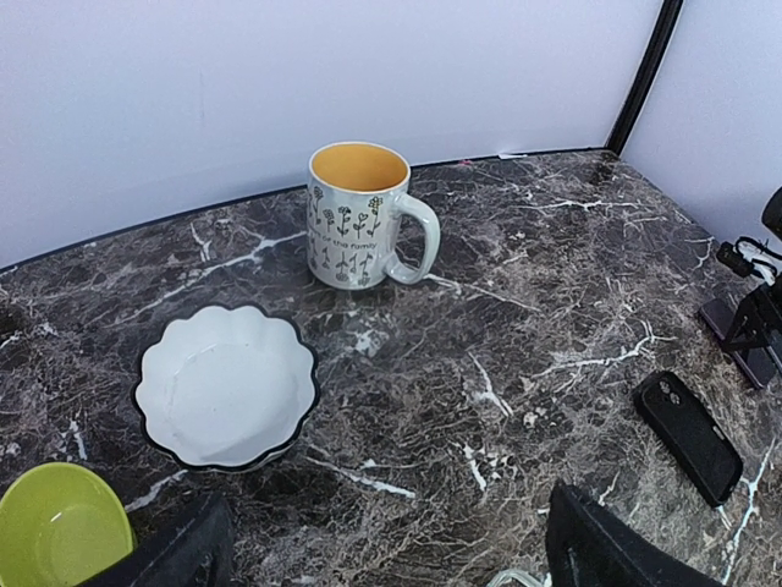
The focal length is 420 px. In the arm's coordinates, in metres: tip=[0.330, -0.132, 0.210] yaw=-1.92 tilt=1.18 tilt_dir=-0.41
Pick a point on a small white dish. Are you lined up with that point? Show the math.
Small white dish: at (226, 394)
Going straight down, the gripper lands at: (347, 582)
Error right in the picture ≈ -0.101 m
Error up in the picture ≈ 0.134 m
Picture right, in the arm's axes = (cos(yaw), sin(yaw)) = (cos(-1.92), sin(-1.92)) = (-0.342, -0.940)
Picture up, in the arm's axes = (-sin(yaw), cos(yaw)) = (0.940, -0.342)
Move = error right × picture right + error up × picture up = -0.101 × (-0.342, -0.940) + 0.134 × (0.940, -0.342) = (0.161, 0.049) m
New position = tip + move = (0.330, -0.132) + (0.161, 0.049) = (0.491, -0.083) m
Length of the move = √(0.161² + 0.049²) = 0.168 m
Lined up (within 0.02 m)? 0.168 ≥ 0.02, so no
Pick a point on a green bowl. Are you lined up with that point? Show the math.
Green bowl: at (66, 531)
Going straight down, the gripper lands at: (347, 582)
Error right in the picture ≈ -0.202 m
Error up in the picture ≈ -0.002 m
Picture right, in the arm's axes = (cos(yaw), sin(yaw)) = (cos(-1.92), sin(-1.92)) = (-0.342, -0.940)
Picture up, in the arm's axes = (-sin(yaw), cos(yaw)) = (0.940, -0.342)
Move = error right × picture right + error up × picture up = -0.202 × (-0.342, -0.940) + (-0.002) × (0.940, -0.342) = (0.067, 0.191) m
New position = tip + move = (0.330, -0.132) + (0.067, 0.191) = (0.397, 0.059) m
Length of the move = √(0.067² + 0.191²) = 0.202 m
Lined up (within 0.02 m)? 0.202 ≥ 0.02, so no
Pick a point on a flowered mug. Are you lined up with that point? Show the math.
Flowered mug: at (359, 201)
Going straight down, the gripper lands at: (347, 582)
Error right in the picture ≈ -0.008 m, ignoring height (the point only appears right of the landing spot because of the viewpoint)
Error up in the picture ≈ 0.253 m
Picture right, in the arm's axes = (cos(yaw), sin(yaw)) = (cos(-1.92), sin(-1.92)) = (-0.342, -0.940)
Picture up, in the arm's axes = (-sin(yaw), cos(yaw)) = (0.940, -0.342)
Move = error right × picture right + error up × picture up = -0.008 × (-0.342, -0.940) + 0.253 × (0.940, -0.342) = (0.241, -0.079) m
New position = tip + move = (0.330, -0.132) + (0.241, -0.079) = (0.571, -0.211) m
Length of the move = √(0.241² + (-0.079)²) = 0.254 m
Lined up (within 0.02 m)? 0.254 ≥ 0.02, so no
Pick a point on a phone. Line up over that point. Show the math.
Phone: at (701, 449)
Going straight down, the gripper lands at: (347, 582)
Error right in the picture ≈ 0.349 m
Error up in the picture ≈ 0.082 m
Picture right, in the arm's axes = (cos(yaw), sin(yaw)) = (cos(-1.92), sin(-1.92)) = (-0.342, -0.940)
Picture up, in the arm's axes = (-sin(yaw), cos(yaw)) = (0.940, -0.342)
Move = error right × picture right + error up × picture up = 0.349 × (-0.342, -0.940) + 0.082 × (0.940, -0.342) = (-0.042, -0.356) m
New position = tip + move = (0.330, -0.132) + (-0.042, -0.356) = (0.288, -0.488) m
Length of the move = √((-0.042)² + (-0.356)²) = 0.358 m
Lined up already (within 0.02 m)? 0.358 ≥ 0.02, so no
